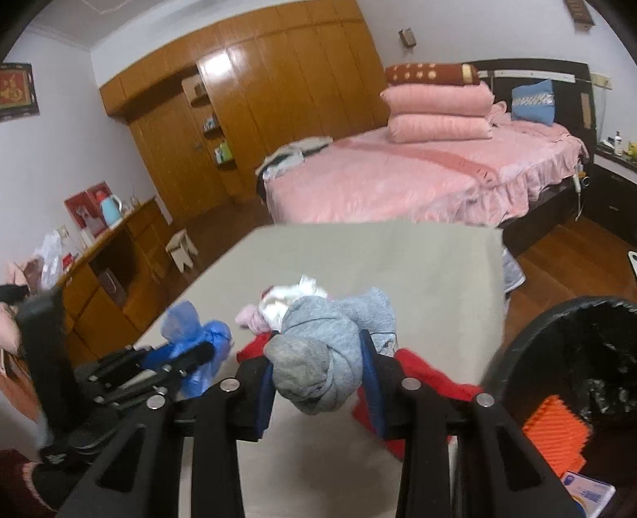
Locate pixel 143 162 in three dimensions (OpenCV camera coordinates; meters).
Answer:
(-2.574, -1.461, 2.892)

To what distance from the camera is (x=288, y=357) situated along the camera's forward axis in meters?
0.094

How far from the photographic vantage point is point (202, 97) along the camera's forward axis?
2.535m

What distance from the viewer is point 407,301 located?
12.05 inches

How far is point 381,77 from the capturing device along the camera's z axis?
283.3cm

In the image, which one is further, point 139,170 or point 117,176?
point 139,170

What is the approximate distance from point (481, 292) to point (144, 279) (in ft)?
6.162

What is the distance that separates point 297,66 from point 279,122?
821mm

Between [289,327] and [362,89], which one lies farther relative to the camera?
[362,89]

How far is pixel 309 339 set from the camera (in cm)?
10.1

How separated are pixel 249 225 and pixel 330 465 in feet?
7.851

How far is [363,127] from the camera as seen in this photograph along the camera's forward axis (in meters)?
3.134

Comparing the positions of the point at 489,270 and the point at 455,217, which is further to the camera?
the point at 455,217

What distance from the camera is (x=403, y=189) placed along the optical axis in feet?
2.420

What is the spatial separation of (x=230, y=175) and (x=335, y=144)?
182.2 centimetres

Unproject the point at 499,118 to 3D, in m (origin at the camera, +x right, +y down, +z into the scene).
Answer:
(1.341, -1.075, 1.313)

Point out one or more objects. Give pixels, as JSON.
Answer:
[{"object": "bin", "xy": [587, 354]}]

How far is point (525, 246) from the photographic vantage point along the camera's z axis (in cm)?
88.7
